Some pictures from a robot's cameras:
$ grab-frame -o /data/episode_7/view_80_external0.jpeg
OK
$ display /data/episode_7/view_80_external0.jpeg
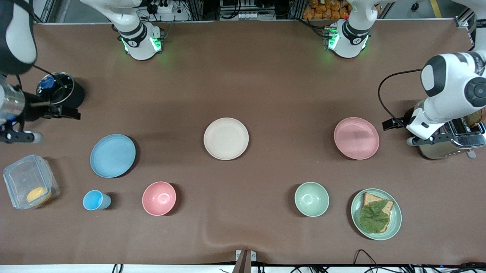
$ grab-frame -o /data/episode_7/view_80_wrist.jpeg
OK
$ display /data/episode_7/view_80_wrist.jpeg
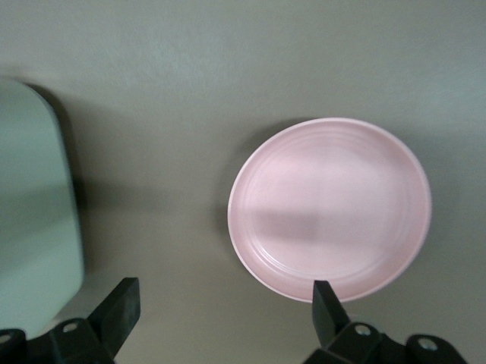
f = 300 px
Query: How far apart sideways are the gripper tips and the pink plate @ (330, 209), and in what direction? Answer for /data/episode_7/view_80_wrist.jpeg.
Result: Right 0.102 m
